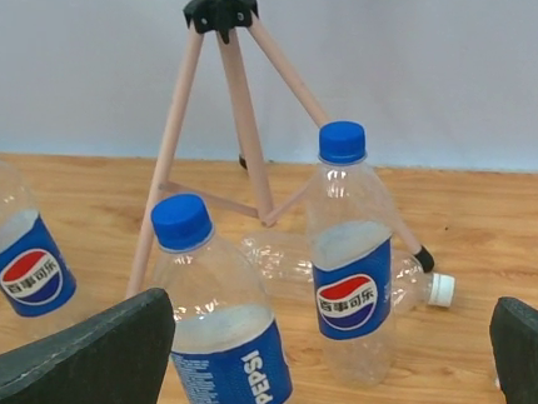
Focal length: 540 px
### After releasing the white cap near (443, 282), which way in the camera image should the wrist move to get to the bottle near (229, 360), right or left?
Left.

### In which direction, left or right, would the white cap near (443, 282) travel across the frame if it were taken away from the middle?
Right.

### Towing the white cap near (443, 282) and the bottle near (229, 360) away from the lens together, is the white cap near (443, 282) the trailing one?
No.

